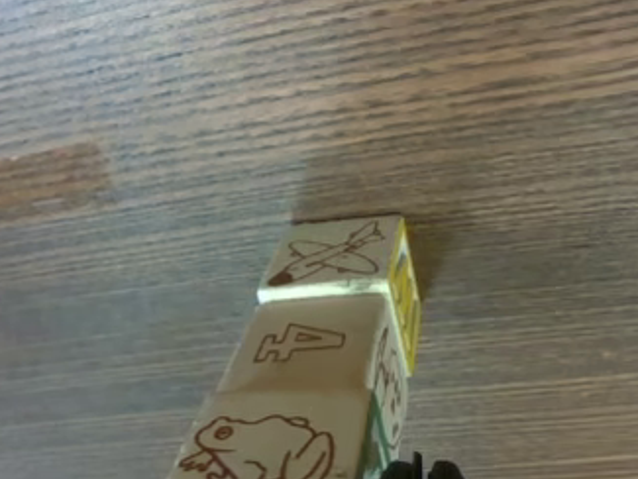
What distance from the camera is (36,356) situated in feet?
0.71

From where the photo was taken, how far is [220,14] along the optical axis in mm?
144

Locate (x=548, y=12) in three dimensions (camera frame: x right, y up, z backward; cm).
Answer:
(4.8, 4.7, -12.7)

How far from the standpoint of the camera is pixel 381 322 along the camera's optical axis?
0.13m

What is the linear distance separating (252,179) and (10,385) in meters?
0.12

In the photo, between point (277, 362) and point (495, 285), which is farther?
point (495, 285)

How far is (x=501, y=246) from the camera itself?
158mm

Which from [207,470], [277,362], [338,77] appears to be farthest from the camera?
[338,77]

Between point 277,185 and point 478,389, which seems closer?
point 277,185

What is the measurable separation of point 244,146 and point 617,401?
128mm

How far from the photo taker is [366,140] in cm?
15.2

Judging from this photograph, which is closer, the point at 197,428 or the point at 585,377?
the point at 197,428

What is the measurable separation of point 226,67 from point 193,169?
0.03 metres

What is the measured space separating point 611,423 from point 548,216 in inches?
2.98

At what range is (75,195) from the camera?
0.18 meters

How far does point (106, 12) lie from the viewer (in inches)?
5.93

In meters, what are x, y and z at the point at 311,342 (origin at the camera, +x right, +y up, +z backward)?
(-0.001, -0.020, -0.128)

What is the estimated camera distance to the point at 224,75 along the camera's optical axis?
152 mm

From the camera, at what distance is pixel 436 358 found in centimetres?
18.2

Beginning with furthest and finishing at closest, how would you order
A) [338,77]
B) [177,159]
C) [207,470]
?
[177,159] > [338,77] > [207,470]

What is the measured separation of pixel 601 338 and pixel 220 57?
0.12m

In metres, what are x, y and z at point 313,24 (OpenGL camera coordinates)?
(-0.001, 0.046, -0.141)
